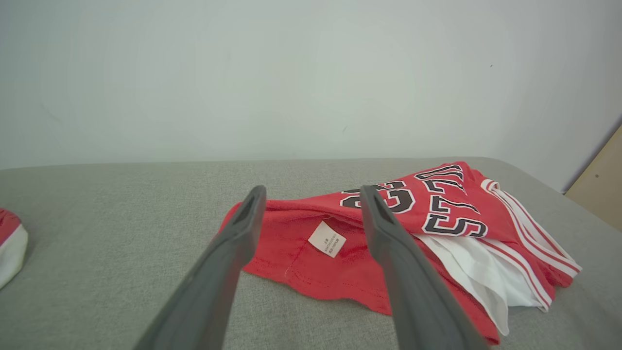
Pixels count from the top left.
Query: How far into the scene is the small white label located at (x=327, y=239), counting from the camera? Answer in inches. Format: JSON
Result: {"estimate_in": 8.8}
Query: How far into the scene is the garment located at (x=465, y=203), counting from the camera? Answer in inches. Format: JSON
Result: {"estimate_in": 9.9}
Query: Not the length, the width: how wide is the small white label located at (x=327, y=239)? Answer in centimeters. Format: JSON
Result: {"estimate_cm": 2.9}
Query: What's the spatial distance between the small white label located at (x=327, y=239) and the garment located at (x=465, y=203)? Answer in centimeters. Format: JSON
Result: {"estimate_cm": 15.5}
